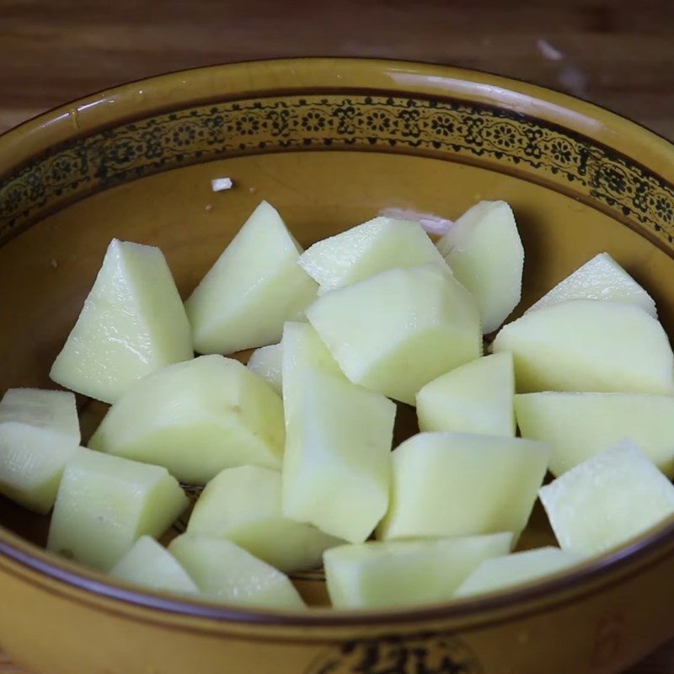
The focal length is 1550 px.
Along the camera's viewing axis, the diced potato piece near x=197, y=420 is 14.2 inches out.
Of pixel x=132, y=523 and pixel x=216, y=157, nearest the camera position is pixel x=132, y=523.
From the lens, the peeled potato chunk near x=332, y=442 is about 13.6 inches away.
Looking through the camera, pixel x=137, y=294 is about 15.4 inches away.
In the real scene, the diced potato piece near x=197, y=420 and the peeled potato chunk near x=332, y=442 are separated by 1.4 inches, point to point.
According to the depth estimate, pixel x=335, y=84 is 16.8 inches from the camera.
